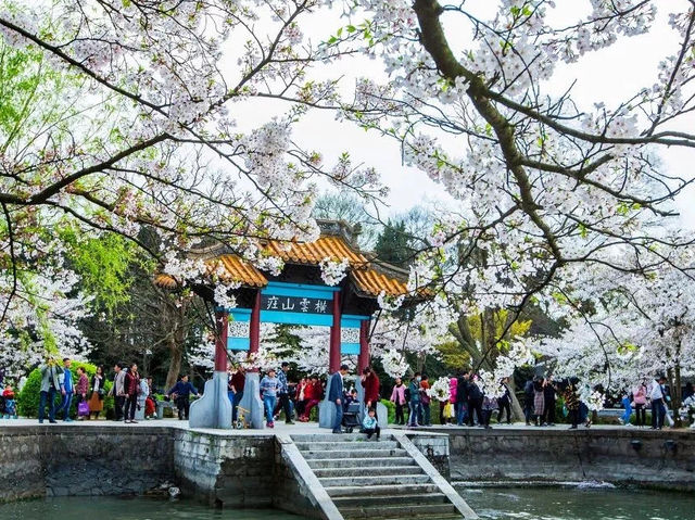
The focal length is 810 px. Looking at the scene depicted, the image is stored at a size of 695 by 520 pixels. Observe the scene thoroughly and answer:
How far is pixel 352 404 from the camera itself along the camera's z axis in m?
17.0

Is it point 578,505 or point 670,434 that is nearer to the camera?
point 578,505

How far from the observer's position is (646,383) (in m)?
23.4

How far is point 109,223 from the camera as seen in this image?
8414 millimetres

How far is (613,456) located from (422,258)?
15.1m

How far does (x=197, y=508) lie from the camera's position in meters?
14.7

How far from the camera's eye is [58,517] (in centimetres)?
1370

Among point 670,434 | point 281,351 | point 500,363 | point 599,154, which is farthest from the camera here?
point 281,351

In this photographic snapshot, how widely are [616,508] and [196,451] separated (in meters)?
8.43

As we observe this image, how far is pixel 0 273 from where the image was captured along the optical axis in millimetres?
14414

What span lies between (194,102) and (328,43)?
1276 millimetres

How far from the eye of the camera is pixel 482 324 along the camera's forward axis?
980 inches

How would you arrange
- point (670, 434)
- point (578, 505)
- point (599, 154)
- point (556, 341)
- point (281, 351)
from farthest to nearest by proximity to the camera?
point (281, 351) → point (556, 341) → point (670, 434) → point (578, 505) → point (599, 154)

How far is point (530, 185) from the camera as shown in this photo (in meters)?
5.20

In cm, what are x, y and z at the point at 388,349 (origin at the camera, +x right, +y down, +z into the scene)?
(157, 343, 3125)

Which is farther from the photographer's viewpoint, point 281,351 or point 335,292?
point 281,351

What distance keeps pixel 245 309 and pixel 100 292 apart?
11.2 ft

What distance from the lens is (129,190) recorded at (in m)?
8.56

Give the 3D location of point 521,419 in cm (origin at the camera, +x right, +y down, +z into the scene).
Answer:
(579, 531, 2695)

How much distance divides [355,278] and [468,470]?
5.77 meters

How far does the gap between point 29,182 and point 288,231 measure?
8.91 feet

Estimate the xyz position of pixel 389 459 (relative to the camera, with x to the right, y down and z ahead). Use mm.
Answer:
(771, 3684, 14953)

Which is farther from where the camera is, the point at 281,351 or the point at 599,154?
the point at 281,351
